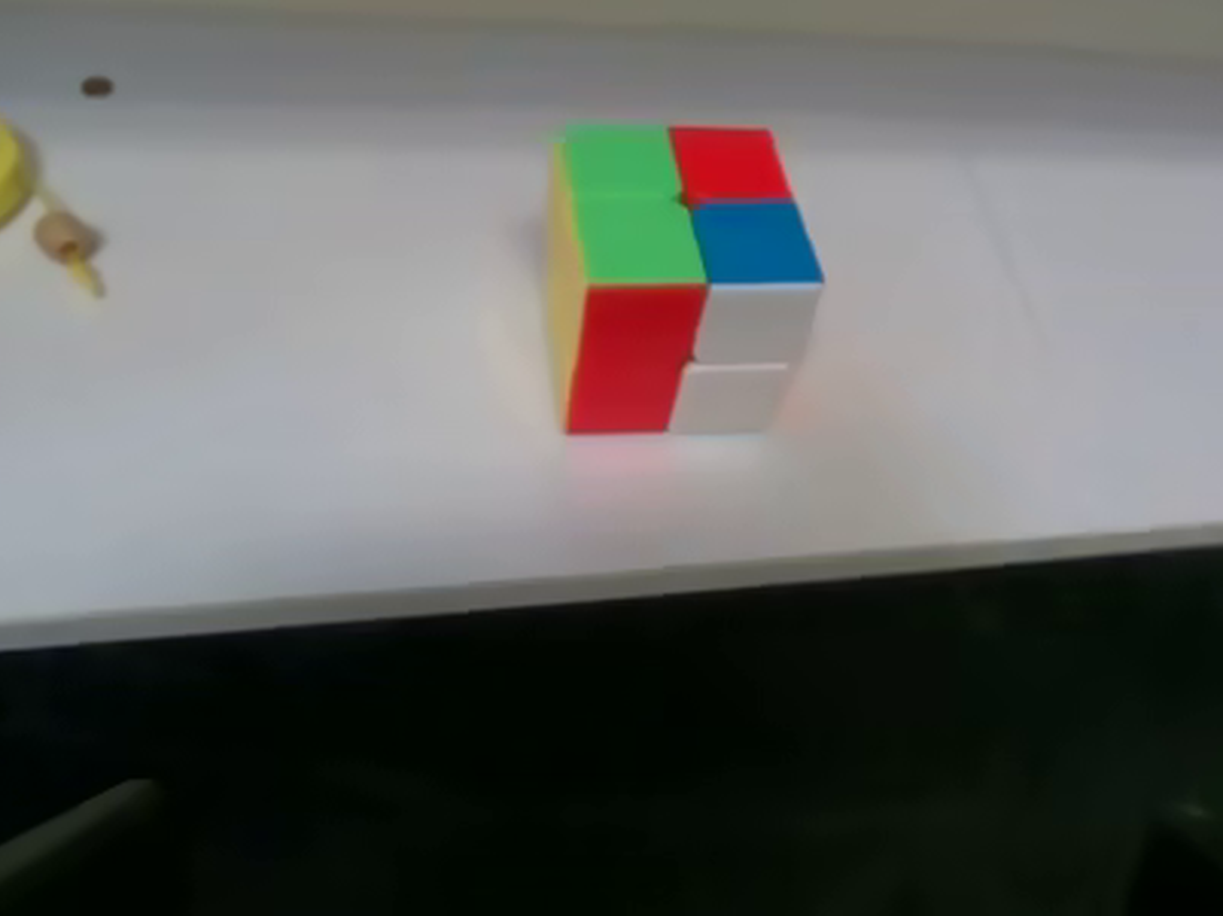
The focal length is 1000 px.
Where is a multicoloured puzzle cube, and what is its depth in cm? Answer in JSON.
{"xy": [686, 281], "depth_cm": 19.9}
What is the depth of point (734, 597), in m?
0.318
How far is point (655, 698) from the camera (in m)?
0.296
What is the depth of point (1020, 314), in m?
0.285
